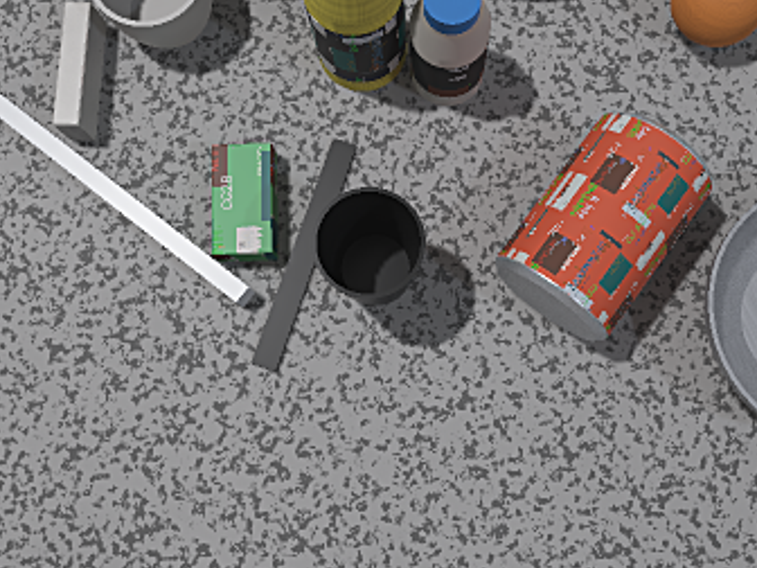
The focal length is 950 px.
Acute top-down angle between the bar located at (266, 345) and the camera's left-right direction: 71 deg
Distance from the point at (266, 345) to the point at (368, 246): 8.2 cm
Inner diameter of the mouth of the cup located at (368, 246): 5.3 cm
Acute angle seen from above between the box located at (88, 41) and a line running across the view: 88 deg
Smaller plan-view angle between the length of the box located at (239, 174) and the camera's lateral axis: 88 deg
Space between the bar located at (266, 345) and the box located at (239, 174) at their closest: 0.6 cm
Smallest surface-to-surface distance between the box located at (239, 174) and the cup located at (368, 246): 3.4 cm
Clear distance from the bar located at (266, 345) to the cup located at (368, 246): 1.3 cm
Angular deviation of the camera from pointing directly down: 9 deg
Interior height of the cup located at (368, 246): 7.5 cm
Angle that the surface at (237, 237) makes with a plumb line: 90 deg
